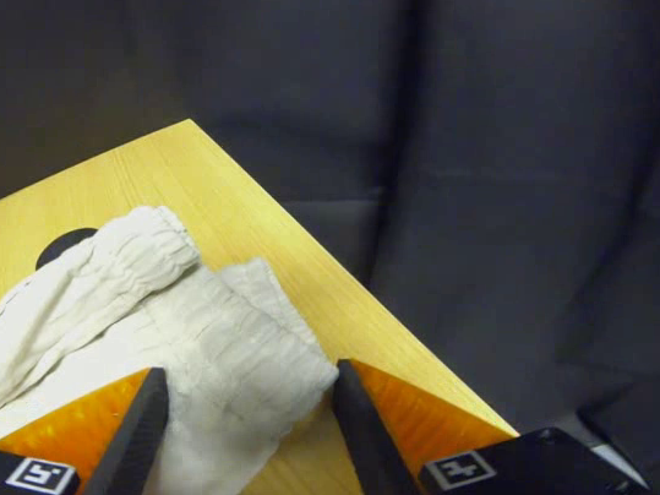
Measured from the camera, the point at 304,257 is 234 millimeters away.
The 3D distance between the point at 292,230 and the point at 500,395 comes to 557 millimeters.
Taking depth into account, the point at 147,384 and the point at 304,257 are 133 millimeters apart.
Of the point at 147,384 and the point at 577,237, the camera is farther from the point at 577,237.
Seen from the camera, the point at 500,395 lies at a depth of 588 millimeters.
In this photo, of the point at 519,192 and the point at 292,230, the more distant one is the point at 519,192.
